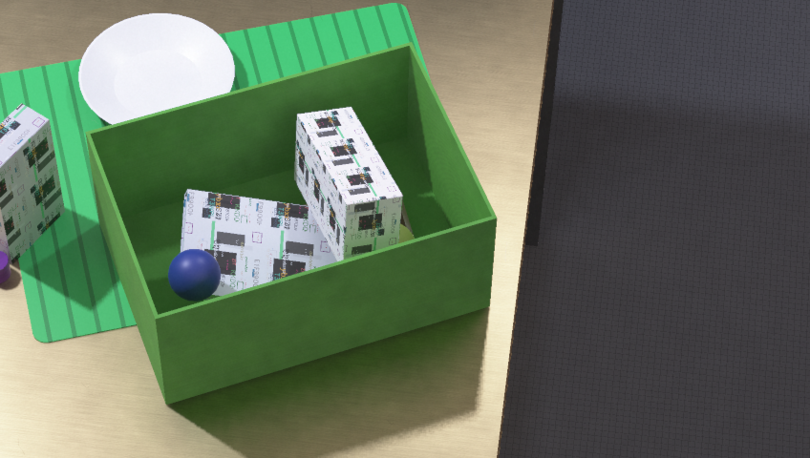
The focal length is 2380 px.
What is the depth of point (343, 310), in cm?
257.3
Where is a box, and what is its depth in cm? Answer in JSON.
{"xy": [346, 183], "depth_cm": 255.8}
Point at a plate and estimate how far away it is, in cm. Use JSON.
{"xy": [154, 66], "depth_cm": 286.7}
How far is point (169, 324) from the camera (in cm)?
247.5
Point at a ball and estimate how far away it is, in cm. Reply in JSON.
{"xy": [194, 275], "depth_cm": 253.8}
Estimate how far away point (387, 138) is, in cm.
280.1
